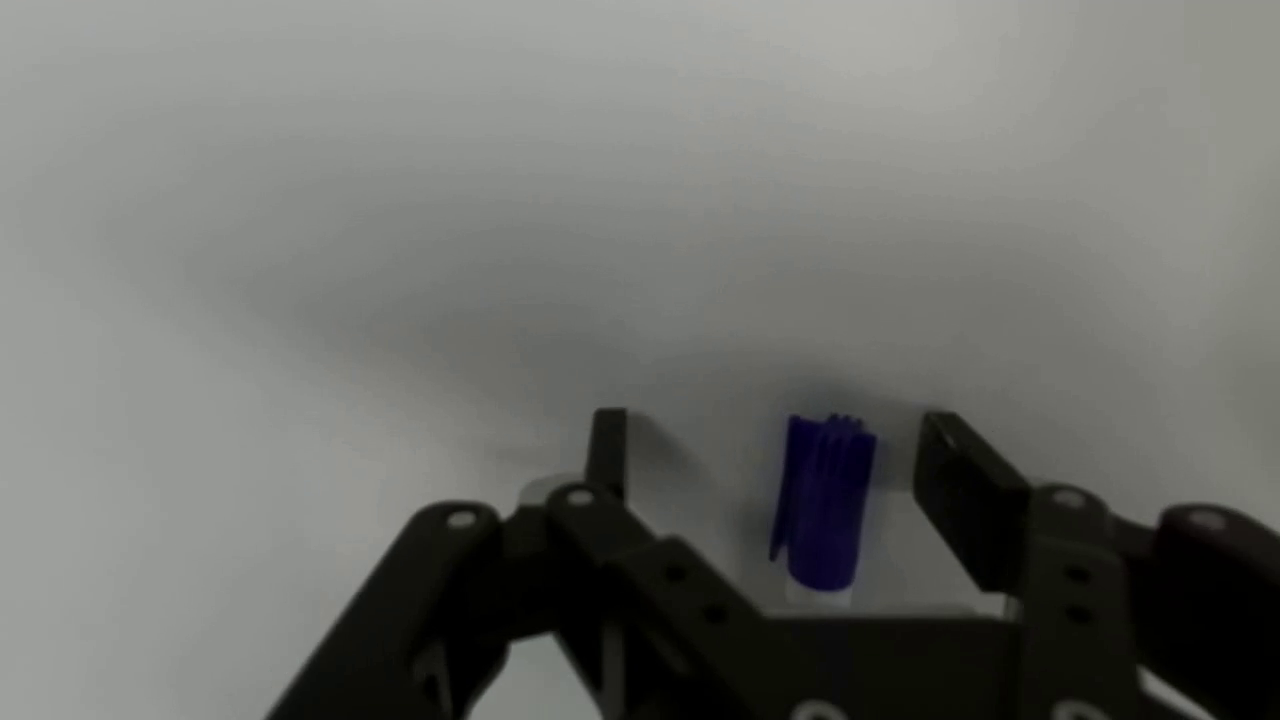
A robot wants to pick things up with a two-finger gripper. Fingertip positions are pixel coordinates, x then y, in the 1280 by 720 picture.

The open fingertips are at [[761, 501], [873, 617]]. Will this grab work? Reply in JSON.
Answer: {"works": false, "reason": "slips"}

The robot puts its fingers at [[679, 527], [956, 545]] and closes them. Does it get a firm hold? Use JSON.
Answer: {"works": true}

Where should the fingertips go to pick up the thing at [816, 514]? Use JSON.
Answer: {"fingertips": [[729, 503], [909, 516]]}

